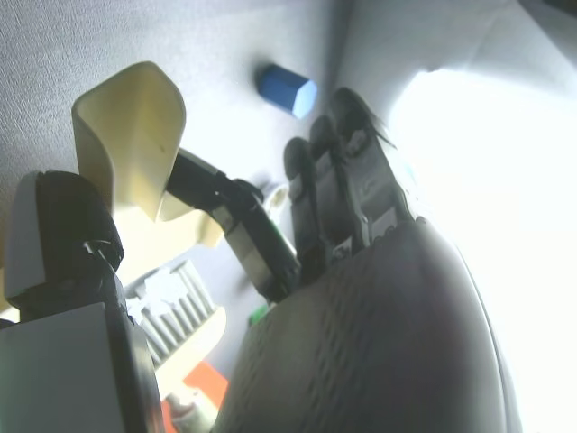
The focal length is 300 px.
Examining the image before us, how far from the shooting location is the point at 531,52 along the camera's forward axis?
0.706 ft

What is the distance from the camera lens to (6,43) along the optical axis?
10.5cm

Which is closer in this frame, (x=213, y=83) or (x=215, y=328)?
(x=213, y=83)

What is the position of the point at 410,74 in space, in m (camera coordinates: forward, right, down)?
(0.278, 0.096, -0.146)

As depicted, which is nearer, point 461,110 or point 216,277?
point 461,110

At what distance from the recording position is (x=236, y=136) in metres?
0.248

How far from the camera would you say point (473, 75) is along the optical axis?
0.808 feet

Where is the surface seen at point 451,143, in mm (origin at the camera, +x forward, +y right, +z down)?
(297, 143, -87)

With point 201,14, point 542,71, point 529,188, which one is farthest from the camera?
point 529,188

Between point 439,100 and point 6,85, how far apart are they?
0.298 m

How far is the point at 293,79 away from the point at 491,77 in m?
0.161

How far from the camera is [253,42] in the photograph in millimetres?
210

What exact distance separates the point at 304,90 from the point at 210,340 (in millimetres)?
260

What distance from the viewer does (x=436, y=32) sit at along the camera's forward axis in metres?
0.245

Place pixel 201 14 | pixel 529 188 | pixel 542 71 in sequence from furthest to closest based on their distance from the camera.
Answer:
pixel 529 188 > pixel 542 71 > pixel 201 14

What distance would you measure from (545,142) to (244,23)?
252 mm

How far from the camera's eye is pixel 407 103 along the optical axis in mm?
297

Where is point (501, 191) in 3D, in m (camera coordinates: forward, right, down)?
(0.297, 0.194, -0.039)

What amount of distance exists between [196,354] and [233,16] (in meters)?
0.293

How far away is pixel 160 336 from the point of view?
26.7cm

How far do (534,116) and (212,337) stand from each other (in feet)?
1.179

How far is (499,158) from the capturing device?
27.7cm
